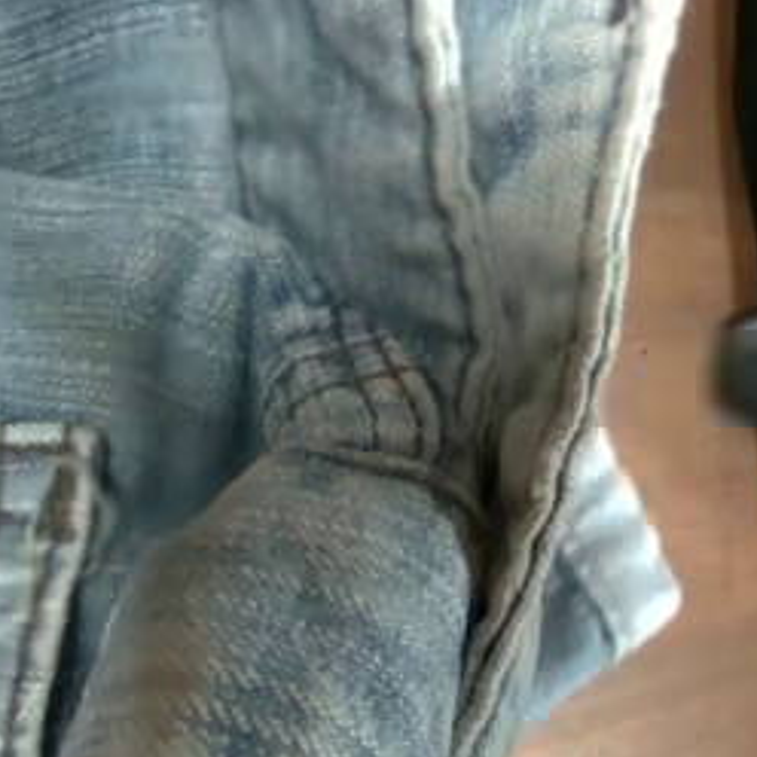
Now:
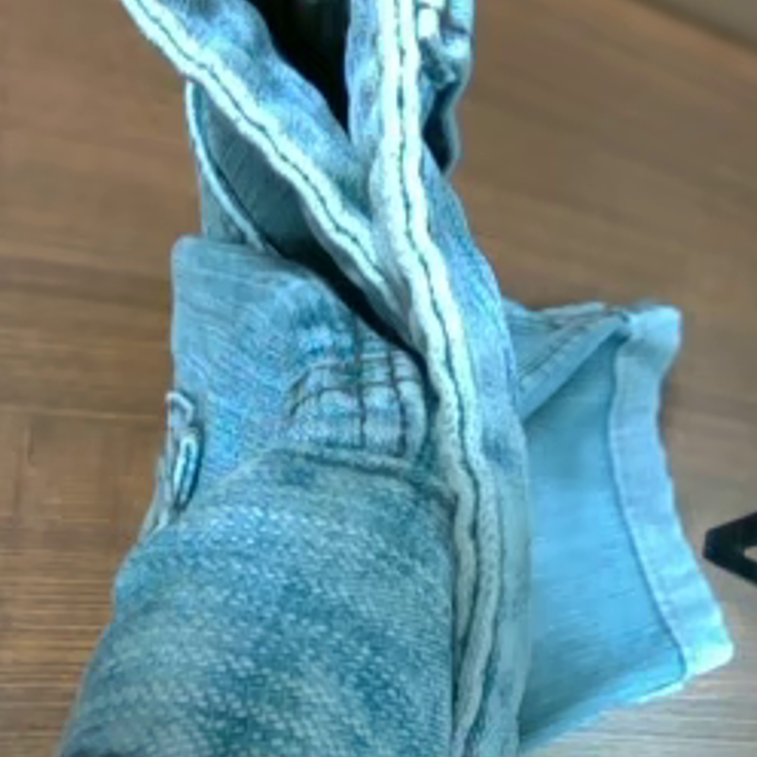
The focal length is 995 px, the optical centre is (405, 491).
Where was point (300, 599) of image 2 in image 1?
moved
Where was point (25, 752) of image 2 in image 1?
out of view
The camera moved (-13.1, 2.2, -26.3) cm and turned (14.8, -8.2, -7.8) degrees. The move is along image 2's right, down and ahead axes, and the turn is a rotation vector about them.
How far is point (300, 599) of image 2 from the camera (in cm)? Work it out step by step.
In image 1: it moved, so can't triangulate
Depth ≈ 8.8 cm
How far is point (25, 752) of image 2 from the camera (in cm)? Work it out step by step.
In image 1: out of view, so can't triangulate
Depth ≈ 35.5 cm
